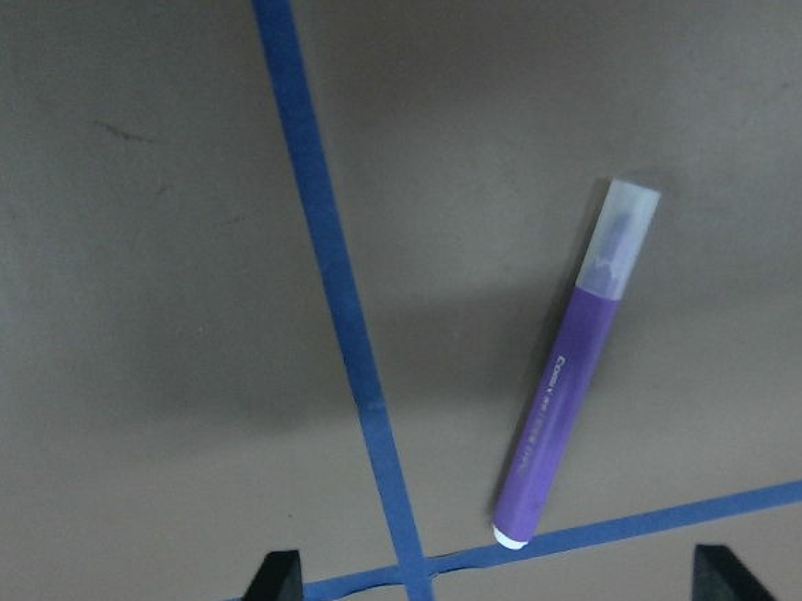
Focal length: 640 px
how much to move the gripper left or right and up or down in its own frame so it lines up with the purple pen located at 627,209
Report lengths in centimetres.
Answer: Right 4.4 centimetres; up 9.1 centimetres
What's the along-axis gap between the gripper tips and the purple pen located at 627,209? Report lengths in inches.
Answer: 1.8 inches
